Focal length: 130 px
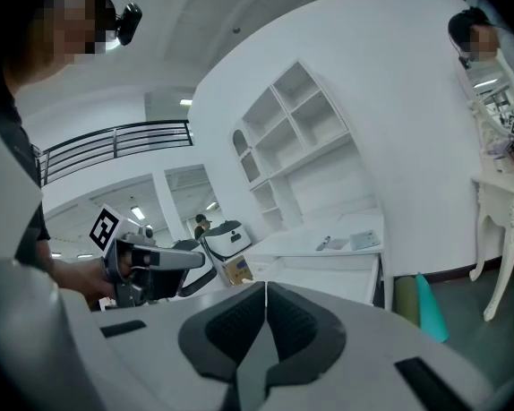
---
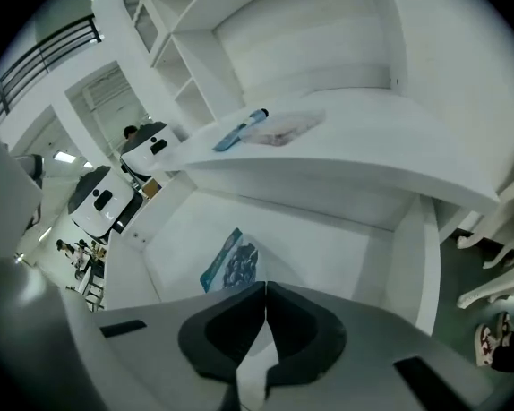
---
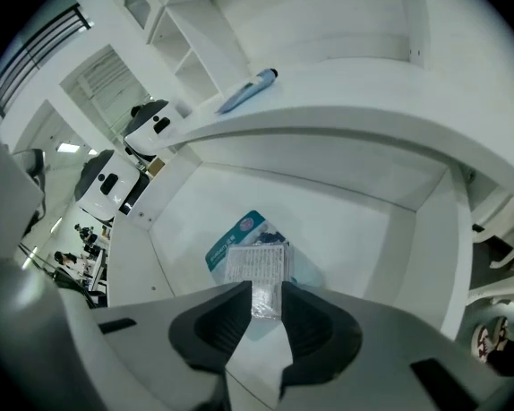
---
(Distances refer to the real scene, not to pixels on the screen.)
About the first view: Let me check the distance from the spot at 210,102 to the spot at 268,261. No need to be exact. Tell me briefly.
Somewhere around 2.4 meters.
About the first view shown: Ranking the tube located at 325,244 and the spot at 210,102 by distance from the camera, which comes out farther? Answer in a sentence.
The farther one is the spot at 210,102.
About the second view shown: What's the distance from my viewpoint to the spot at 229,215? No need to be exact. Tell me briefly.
Close to 0.3 meters.
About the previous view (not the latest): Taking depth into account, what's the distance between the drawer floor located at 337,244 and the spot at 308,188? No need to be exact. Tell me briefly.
~0.1 meters
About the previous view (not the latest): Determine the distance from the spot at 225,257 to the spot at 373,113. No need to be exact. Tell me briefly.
Roughly 0.3 meters.
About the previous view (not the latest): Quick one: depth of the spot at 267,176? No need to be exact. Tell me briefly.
Maybe 0.2 meters.
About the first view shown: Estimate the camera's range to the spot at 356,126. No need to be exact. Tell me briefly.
0.7 meters or so.
